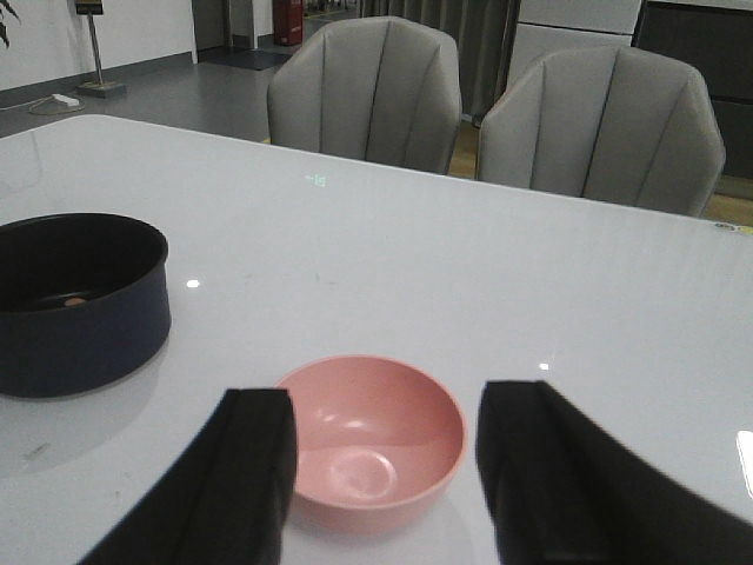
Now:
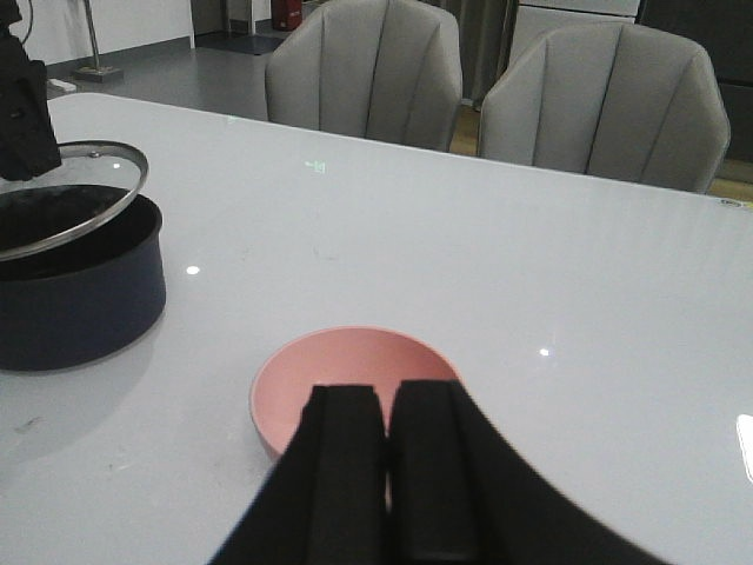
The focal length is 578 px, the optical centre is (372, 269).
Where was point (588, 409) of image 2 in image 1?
hidden
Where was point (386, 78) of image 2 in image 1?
[386, 99]
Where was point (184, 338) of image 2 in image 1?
[188, 364]
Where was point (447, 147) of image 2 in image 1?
[446, 169]
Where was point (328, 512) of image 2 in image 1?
on the gripper
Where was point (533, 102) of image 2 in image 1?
[531, 124]
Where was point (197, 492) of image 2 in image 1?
hidden
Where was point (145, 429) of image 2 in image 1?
[150, 456]
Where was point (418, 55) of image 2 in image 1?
[418, 77]
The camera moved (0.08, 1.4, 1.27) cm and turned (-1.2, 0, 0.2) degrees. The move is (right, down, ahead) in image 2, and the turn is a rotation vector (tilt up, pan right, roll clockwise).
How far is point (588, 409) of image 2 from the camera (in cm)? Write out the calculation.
Same point in image 1: hidden, so can't triangulate
Estimated depth ≈ 44.7 cm
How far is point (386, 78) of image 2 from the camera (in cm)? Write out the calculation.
Same point in image 1: (386, 99)
Lens distortion: small
Corrected for the turn = (386, 99) rotated by (1.2, 0, -0.2) degrees = (385, 86)
Disparity in y = 86 − 78 = 8 px, too small to triangulate
Estimated depth ≈ 136.0 cm
